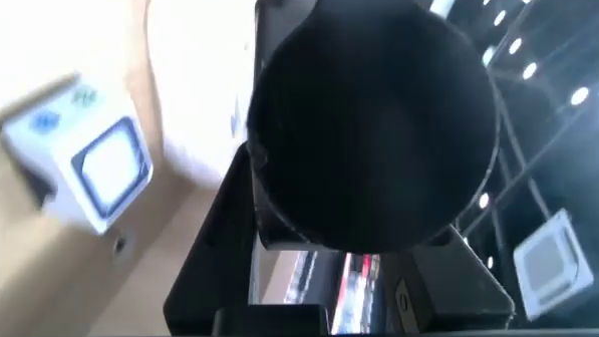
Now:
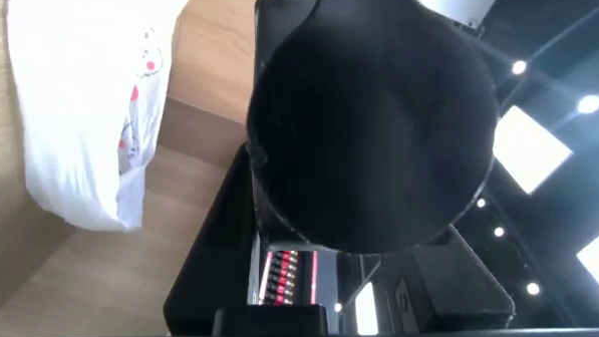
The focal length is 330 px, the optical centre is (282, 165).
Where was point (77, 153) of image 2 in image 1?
[201, 124]
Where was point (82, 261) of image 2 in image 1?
[206, 208]
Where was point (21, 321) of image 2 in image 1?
[171, 249]
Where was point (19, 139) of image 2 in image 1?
[159, 115]
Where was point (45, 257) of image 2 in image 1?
[180, 204]
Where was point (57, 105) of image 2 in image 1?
[185, 88]
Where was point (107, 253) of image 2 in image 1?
hidden
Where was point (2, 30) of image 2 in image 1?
[146, 35]
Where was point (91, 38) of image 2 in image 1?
[206, 32]
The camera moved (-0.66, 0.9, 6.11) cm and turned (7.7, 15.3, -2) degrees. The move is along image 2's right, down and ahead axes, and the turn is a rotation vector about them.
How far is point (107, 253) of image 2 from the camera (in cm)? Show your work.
In image 1: hidden, so can't triangulate
Depth: about 55.1 cm
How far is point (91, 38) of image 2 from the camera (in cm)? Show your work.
In image 1: (206, 32)
Lens distortion: small
Corrected for the turn = (206, 32) rotated by (-7.7, -15.3, 2) degrees = (115, 67)
Shift in y = 67 - 38 = 29 px
Pixels from centre = 67 - 165 = -98 px
Depth = (focal length * move down - pixels from centre * move ahead) / shift = (330 * 0.9 - (-98) * 6.11) / 29 = (297 - (-598.78)) / 29 = 895.78 / 29 = 30.9 cm
